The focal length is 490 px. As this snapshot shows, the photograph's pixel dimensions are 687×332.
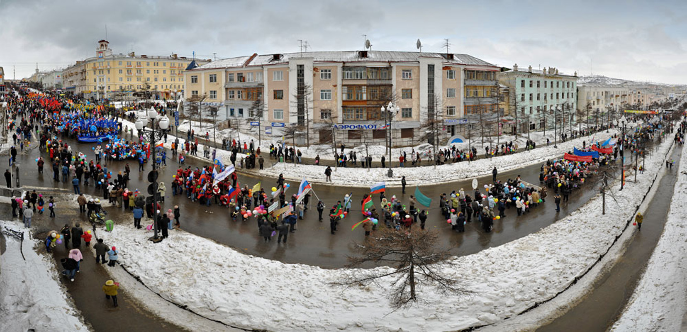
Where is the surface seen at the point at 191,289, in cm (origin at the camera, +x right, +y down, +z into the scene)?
(-513, 414, 1644)

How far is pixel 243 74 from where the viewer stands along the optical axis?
198 ft

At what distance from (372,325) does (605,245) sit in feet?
42.9

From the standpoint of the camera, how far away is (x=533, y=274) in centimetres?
1836

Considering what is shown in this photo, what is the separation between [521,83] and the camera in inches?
2879

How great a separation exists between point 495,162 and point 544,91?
4446 centimetres

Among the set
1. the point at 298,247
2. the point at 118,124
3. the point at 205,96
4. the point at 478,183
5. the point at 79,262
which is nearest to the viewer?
the point at 79,262

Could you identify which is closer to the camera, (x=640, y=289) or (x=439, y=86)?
(x=640, y=289)

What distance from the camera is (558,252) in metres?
20.5

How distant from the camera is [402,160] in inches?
1587

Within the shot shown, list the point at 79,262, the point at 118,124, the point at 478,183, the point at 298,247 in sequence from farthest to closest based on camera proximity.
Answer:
the point at 118,124 → the point at 478,183 → the point at 298,247 → the point at 79,262

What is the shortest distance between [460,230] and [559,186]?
10.5 metres

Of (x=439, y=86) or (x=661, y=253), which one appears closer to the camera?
(x=661, y=253)

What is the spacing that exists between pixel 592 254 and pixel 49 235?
21.9 m

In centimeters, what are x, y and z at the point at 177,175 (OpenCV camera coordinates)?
(-996, 56, 2938)

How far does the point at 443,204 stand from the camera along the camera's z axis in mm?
26469

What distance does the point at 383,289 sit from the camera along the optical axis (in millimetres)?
16922

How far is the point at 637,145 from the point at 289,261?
4038cm

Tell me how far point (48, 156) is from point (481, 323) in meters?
35.1

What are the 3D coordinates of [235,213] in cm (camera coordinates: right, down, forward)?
(-535, 238, 2431)

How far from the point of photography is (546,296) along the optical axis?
16.8 metres

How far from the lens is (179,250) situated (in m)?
19.3

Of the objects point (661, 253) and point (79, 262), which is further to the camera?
point (661, 253)
